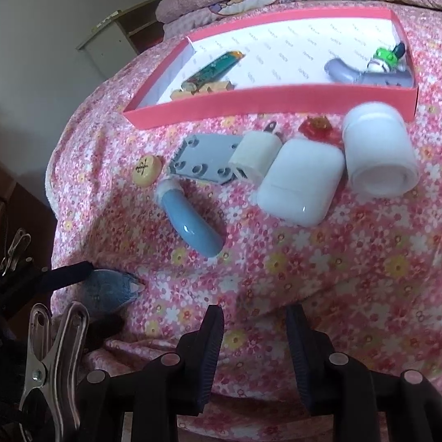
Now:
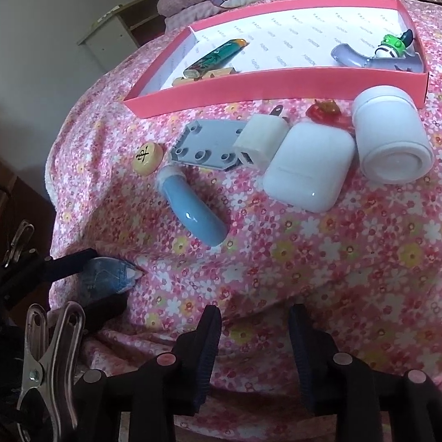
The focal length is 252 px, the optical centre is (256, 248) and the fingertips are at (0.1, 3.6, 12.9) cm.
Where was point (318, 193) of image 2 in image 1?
[308, 208]
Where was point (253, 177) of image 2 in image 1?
[247, 192]
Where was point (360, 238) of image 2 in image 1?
[348, 250]
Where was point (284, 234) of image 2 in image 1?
[276, 247]
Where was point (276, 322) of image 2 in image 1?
[267, 327]
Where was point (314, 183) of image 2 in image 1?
[305, 198]
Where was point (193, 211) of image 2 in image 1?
[190, 224]
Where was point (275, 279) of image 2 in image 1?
[269, 289]
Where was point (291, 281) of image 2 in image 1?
[283, 291]
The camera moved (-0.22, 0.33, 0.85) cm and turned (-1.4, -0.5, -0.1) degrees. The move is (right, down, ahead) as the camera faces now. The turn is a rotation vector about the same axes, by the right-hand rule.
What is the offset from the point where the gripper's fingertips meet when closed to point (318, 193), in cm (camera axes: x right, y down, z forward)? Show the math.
In image 1: (308, 208)
Lens distortion: small
With the camera's turn undone = (308, 208) rotated by (1.4, 0.5, 0.1) degrees = (311, 202)
Parallax in y = 202 - 193 = 9 px, too small to triangulate
Depth by eye ≈ 12.1 cm
Right of the camera = (x - centre x) · depth / focal length = (318 - 256) · 12.1 / 252 = 3.0 cm
Down from the camera = (y - centre y) · depth / focal length = (193 - 248) · 12.1 / 252 = -2.6 cm
Offset = (right, down, depth) - fingertips = (3.0, -2.6, 12.1) - (0.1, 3.6, 12.9) = (2.9, -6.2, -0.8) cm
Between the fingers? no
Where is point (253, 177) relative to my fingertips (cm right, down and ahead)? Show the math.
In image 1: (247, 192)
Lens distortion: small
With the camera's turn undone = (247, 192) rotated by (1.4, 0.5, 0.1) degrees = (249, 186)
Parallax in y = 186 - 177 = 9 px, too small to triangulate
Depth by eye ≈ 15.7 cm
Right of the camera = (x - centre x) · depth / focal length = (253 - 256) · 15.7 / 252 = -0.2 cm
Down from the camera = (y - centre y) · depth / focal length = (177 - 248) · 15.7 / 252 = -4.4 cm
Offset = (right, down, depth) - fingertips = (-0.2, -4.4, 15.7) - (0.1, 3.6, 12.9) = (-0.3, -8.0, 2.8) cm
Between the fingers? no
